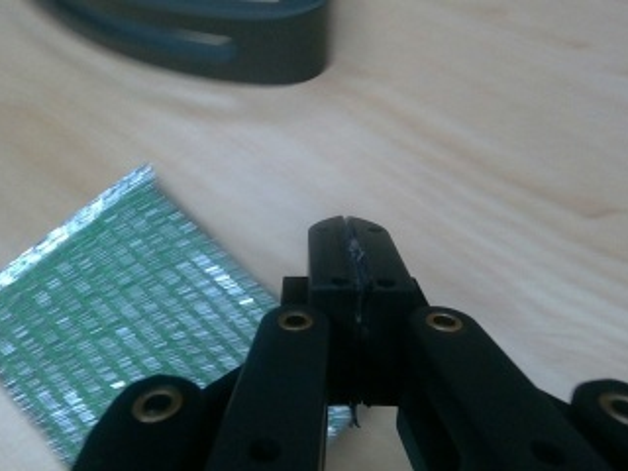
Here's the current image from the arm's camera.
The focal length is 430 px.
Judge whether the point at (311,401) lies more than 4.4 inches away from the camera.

No.

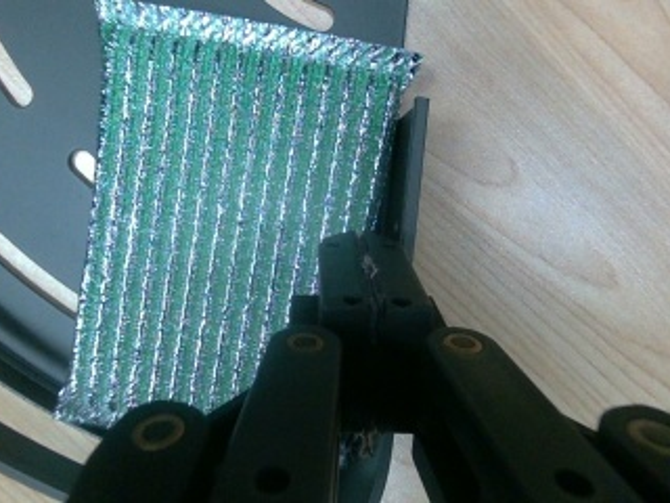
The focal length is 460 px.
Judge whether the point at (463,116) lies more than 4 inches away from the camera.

Yes.

